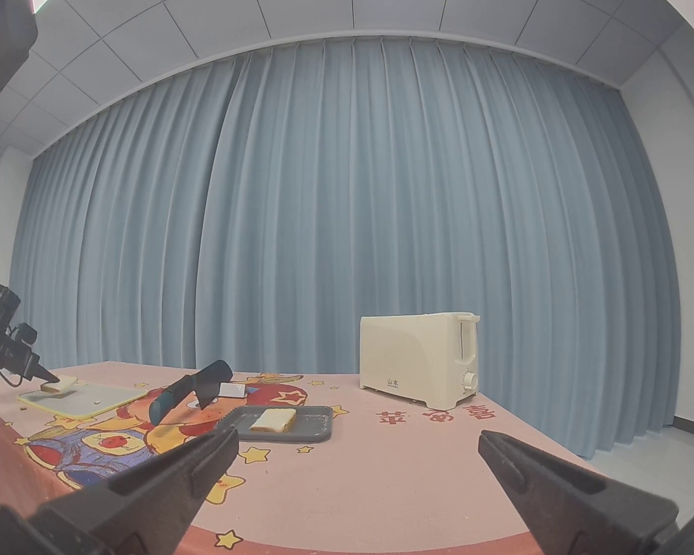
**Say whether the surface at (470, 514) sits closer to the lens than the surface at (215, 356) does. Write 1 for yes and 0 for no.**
1

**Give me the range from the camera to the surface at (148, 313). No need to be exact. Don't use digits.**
Four feet.

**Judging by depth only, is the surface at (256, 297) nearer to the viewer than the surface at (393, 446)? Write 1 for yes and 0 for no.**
0

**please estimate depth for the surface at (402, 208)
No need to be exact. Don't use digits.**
Four feet.

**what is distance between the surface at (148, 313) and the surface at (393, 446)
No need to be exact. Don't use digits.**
Five feet.

